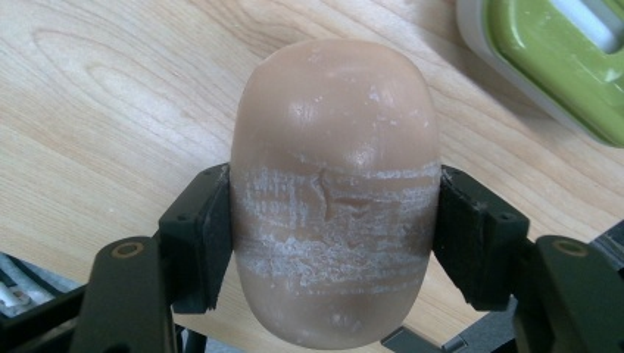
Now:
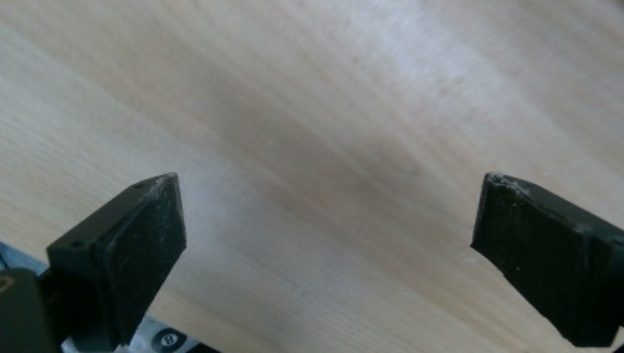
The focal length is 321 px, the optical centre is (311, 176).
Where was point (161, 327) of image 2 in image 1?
hidden
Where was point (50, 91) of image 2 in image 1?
out of view
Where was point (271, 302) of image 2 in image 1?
hidden
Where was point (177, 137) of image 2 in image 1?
[100, 174]
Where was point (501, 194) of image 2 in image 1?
on the gripper
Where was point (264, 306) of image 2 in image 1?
hidden
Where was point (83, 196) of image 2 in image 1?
[37, 214]
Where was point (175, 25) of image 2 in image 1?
[81, 93]
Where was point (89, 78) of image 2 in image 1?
[21, 132]
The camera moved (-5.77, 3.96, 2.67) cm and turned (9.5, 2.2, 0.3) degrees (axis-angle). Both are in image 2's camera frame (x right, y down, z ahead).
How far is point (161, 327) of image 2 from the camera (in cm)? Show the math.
Same point in image 1: hidden, so can't triangulate
Estimated depth: about 15.2 cm
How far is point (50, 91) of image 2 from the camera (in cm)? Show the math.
Same point in image 1: out of view, so can't triangulate
Estimated depth: about 11.6 cm
